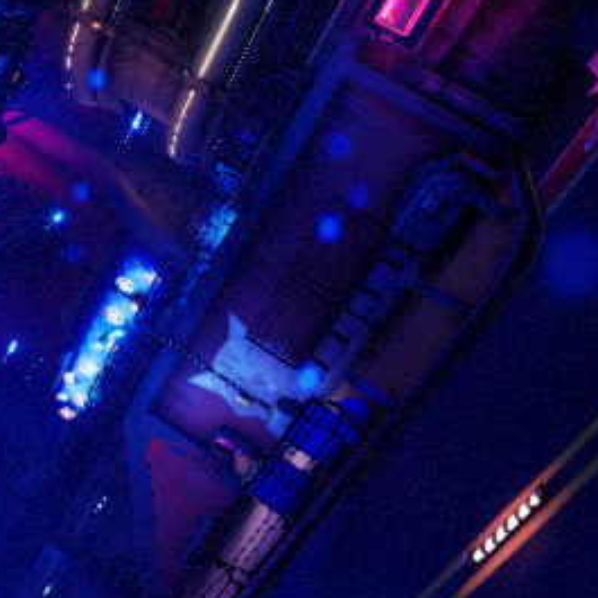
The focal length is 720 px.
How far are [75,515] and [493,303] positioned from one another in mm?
28248

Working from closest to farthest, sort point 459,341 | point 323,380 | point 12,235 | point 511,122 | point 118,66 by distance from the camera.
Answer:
point 459,341 → point 511,122 → point 323,380 → point 118,66 → point 12,235

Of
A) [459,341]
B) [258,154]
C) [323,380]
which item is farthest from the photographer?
[323,380]

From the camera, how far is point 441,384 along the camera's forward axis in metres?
12.8

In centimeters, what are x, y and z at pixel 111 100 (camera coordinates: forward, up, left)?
(2712, 790, 746)

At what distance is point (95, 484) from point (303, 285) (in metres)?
19.1

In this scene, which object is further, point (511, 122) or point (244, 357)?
point (244, 357)

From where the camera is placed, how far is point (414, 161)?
1810cm

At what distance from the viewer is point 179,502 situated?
79.0ft

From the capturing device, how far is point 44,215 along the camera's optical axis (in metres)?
34.3

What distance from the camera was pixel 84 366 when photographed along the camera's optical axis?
39030mm

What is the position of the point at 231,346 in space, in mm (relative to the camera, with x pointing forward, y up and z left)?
(21456, -1295, 2109)

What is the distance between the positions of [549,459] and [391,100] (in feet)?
36.6

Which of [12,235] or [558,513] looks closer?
[558,513]

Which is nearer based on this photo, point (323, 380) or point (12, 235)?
point (323, 380)

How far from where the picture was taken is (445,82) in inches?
681

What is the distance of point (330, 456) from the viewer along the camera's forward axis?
1547 cm

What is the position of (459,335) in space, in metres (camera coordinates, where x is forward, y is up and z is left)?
(12.67, -0.51, -2.53)

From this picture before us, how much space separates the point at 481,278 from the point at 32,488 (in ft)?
100

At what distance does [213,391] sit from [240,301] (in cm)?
325

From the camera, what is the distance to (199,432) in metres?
23.0

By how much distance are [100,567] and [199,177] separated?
20637mm

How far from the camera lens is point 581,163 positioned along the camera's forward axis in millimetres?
12538
